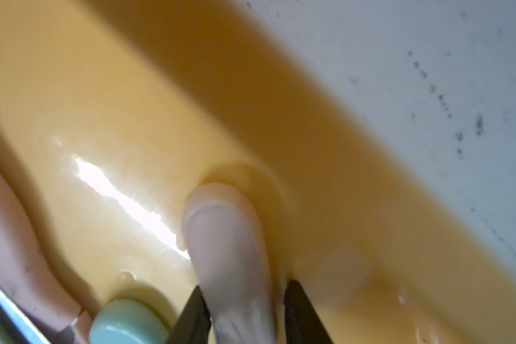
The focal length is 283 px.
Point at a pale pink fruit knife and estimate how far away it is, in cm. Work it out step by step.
Location: (225, 234)
Edges: (206, 300), (271, 283)
Span in pixels = √((271 − 206)² + (300 − 283)²) = 67 px
True span ≈ 2.0 cm
Distance from the camera = focal length × true span ÷ span in pixels = 283 × 2.0 ÷ 67 = 8.4 cm
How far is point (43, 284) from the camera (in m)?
0.09
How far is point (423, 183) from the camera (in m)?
0.09
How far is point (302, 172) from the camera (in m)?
0.09
